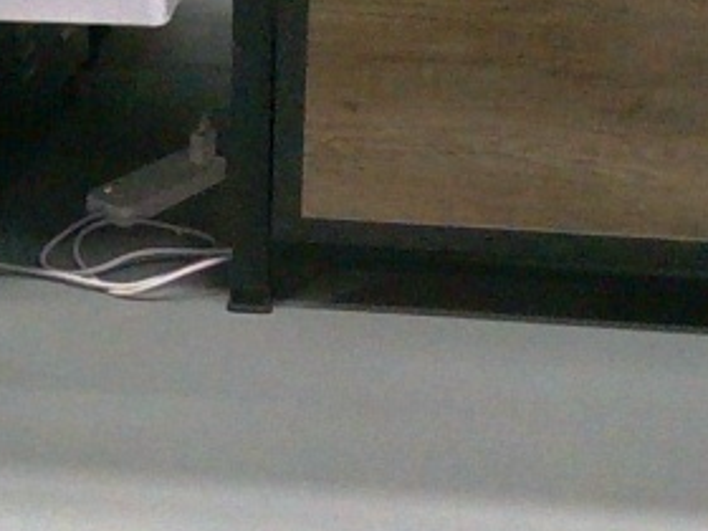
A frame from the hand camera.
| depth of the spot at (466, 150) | 100 centimeters. |
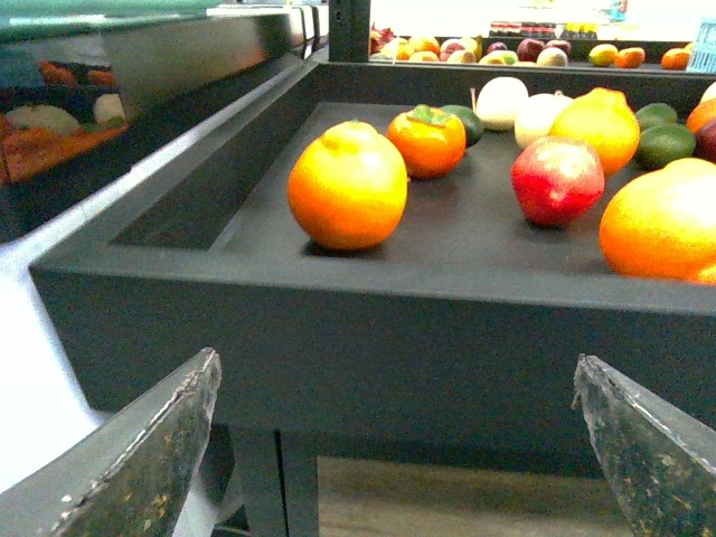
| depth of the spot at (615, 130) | 45 centimeters. |
